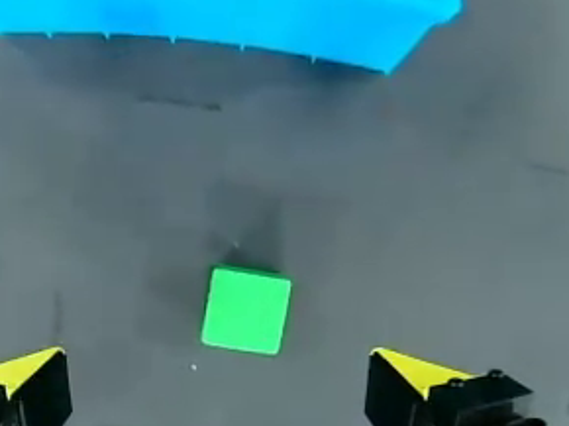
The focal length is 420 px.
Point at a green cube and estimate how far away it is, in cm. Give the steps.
Location: (244, 309)
Endpoints: (239, 352), (253, 270)
Size in the image = sqrt((253 - 239)^2 + (352 - 270)^2) = 83 px
True size ≈ 3.1 cm
Distance from the camera = focal length * true size / size in the image = 420 * 3.1 / 83 = 15.7 cm
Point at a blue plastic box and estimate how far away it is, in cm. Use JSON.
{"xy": [203, 18], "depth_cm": 16.4}
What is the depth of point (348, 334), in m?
0.175
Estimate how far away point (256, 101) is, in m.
0.185
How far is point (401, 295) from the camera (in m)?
0.176
